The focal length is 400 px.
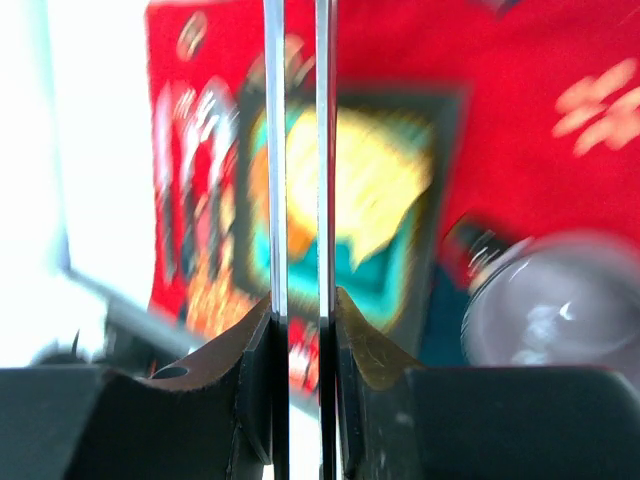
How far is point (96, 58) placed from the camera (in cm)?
53.3

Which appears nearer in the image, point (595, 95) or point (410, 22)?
point (595, 95)

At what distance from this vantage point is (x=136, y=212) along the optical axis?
0.536 metres

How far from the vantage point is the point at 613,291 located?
232 mm

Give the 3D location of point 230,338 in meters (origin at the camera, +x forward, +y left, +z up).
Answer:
(0.094, 0.022, -0.023)

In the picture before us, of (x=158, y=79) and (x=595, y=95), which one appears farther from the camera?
(x=158, y=79)

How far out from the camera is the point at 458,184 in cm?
27.1

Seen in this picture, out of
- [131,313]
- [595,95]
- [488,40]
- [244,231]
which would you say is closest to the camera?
[595,95]

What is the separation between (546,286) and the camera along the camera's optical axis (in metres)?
0.252

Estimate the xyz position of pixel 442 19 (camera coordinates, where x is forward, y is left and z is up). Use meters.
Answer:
(0.256, -0.079, 0.146)

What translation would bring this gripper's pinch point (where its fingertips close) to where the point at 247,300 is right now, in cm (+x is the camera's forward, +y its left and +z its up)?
(27.5, 7.5, -4.2)

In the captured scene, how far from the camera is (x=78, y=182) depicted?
24.57 inches

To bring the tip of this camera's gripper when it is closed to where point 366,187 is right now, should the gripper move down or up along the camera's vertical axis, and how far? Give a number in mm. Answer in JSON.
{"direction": "up", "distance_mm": 58}

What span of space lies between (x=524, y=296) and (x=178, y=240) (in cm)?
37.7

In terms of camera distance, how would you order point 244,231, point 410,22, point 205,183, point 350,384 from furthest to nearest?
point 205,183 > point 244,231 > point 410,22 > point 350,384

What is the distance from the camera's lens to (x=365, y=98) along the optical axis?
29.1 centimetres

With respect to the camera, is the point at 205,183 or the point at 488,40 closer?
the point at 488,40

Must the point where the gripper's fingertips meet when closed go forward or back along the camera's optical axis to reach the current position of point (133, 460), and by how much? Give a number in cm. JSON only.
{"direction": "back", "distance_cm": 10.8}

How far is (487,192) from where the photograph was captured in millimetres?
262

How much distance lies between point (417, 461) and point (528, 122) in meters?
0.253

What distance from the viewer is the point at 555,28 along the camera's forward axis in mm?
224

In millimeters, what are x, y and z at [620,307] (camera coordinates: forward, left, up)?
(231, -177, -38)

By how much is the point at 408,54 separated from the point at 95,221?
543 millimetres

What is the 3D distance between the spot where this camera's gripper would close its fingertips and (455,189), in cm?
16.6

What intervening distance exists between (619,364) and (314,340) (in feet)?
0.767

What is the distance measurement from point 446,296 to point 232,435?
9.73 inches

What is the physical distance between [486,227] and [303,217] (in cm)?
14.1
